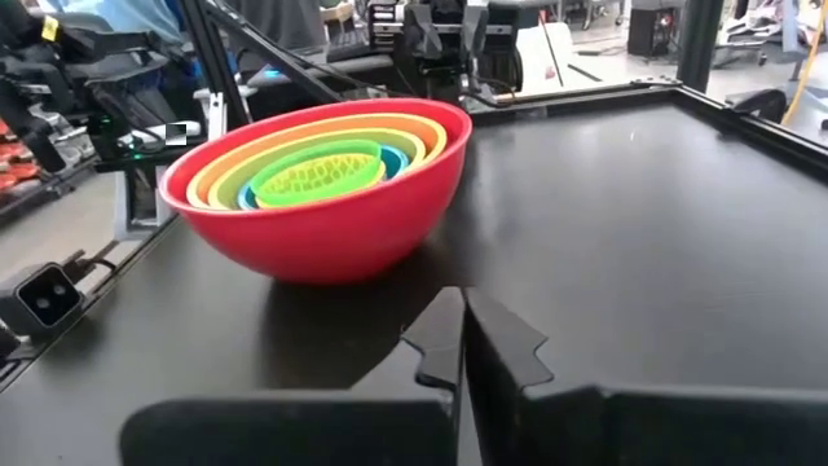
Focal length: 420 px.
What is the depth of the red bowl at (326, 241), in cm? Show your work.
Physical size ≈ 19.5 cm
Edges: (184, 218), (459, 174)
Apparent size = √((459 − 184)² + (218 − 174)²) = 278 px
Depth = focal length × physical size / apparent size = 420 × 19.5 / 278 = 29.5 cm
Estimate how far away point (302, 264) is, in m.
0.301
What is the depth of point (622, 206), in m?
0.405
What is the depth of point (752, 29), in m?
3.378
